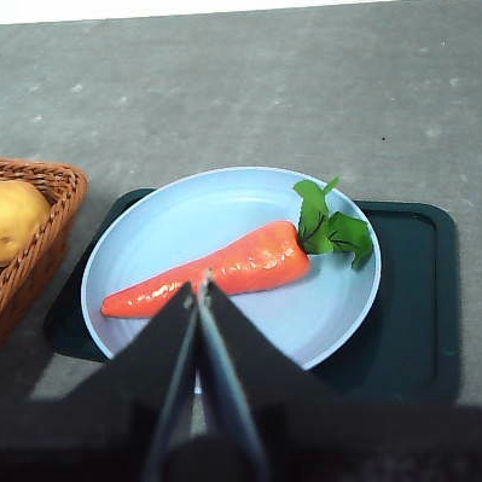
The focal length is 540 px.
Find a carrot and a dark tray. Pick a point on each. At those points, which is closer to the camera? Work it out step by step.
Carrot: at (265, 259), depth: about 34.3 cm
Dark tray: at (401, 355), depth: about 31.2 cm
Comparison: 31.2 < 34.3
Closer to the camera: dark tray
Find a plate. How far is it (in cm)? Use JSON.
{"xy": [192, 216], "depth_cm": 42.1}
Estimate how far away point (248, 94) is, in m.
0.57
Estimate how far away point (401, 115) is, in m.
0.49
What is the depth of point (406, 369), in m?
0.30
